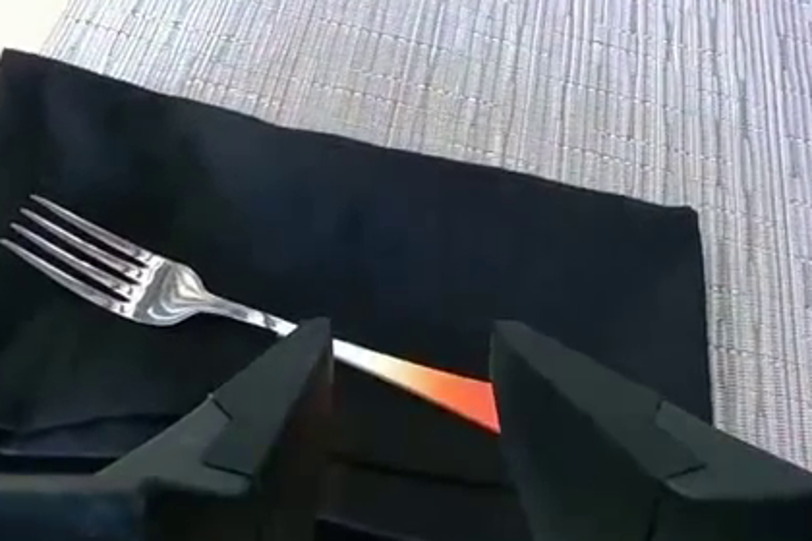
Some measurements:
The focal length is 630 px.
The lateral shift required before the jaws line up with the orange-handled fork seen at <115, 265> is 8.1 cm left.
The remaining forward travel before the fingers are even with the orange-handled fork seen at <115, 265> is 7.7 cm.
